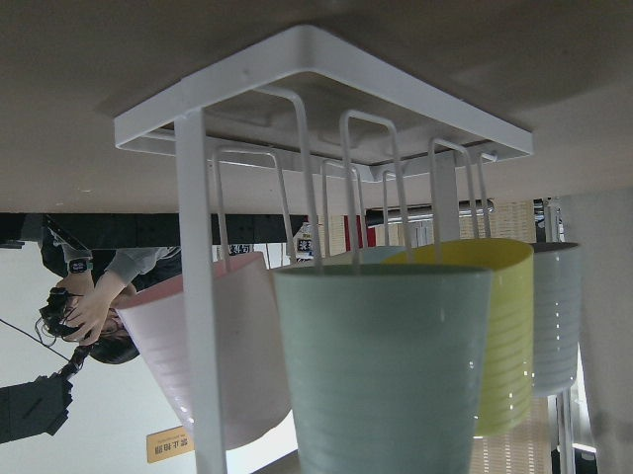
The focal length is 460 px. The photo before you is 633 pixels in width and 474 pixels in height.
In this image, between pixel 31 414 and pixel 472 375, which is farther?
pixel 31 414

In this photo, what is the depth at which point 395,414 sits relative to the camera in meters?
0.134

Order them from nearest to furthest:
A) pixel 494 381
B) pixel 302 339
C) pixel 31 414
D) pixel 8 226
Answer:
pixel 302 339 → pixel 494 381 → pixel 8 226 → pixel 31 414

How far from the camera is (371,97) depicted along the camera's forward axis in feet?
0.700

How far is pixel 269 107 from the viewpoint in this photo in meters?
0.219

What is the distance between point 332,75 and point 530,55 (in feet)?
0.279

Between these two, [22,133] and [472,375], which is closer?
[472,375]

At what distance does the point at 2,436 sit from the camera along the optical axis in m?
1.005

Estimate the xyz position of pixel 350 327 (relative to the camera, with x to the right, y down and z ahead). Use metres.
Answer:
(0.010, 0.025, 0.132)

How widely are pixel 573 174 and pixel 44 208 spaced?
59.2cm

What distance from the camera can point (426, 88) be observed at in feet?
0.643

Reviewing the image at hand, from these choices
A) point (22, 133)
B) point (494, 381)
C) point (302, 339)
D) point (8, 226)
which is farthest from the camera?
point (8, 226)

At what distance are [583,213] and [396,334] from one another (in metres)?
1.331

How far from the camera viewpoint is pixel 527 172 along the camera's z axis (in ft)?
1.556

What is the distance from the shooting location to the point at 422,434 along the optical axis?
0.135m

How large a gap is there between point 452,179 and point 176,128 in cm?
22.3

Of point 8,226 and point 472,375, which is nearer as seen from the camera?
point 472,375

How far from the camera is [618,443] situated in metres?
1.212

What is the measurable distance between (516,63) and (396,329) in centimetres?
12.5

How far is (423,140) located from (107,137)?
0.195m

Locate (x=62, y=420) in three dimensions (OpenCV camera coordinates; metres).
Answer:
(-0.604, 0.430, 1.089)

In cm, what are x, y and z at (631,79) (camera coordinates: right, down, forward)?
(14.5, -7.4, 21.0)

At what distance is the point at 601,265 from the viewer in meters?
1.224
